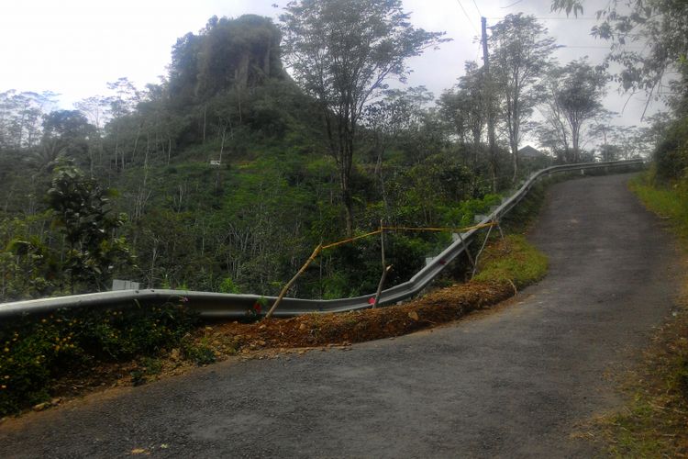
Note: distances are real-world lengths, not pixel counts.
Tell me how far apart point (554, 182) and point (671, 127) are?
565 centimetres

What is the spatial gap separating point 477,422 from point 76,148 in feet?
94.0

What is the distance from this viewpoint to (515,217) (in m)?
14.7

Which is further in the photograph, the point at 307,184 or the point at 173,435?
the point at 307,184

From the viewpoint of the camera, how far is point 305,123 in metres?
24.8

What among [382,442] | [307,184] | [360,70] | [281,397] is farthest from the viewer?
[307,184]

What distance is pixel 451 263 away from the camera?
1009cm

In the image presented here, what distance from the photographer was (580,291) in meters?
8.06

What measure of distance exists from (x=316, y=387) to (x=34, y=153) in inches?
566

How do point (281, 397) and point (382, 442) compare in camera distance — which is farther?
point (281, 397)

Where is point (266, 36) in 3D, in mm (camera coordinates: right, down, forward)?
(-8961, -22324, 64625)

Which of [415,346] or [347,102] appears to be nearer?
[415,346]

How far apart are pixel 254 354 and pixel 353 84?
17.0 m

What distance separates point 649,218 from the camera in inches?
558

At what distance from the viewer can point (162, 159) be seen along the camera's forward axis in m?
49.5

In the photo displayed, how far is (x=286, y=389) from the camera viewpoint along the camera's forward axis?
410 centimetres

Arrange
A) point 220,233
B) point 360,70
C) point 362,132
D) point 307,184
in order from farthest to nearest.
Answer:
point 307,184 → point 220,233 → point 362,132 → point 360,70

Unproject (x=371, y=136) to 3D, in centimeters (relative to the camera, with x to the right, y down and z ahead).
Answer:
(125, -429, 2575)

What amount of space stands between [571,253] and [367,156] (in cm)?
2023

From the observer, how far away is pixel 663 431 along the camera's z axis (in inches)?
135

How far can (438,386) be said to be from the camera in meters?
4.19

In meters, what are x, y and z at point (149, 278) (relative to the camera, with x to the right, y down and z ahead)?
(-7.19, 1.81, 20.61)

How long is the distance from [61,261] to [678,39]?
381 inches
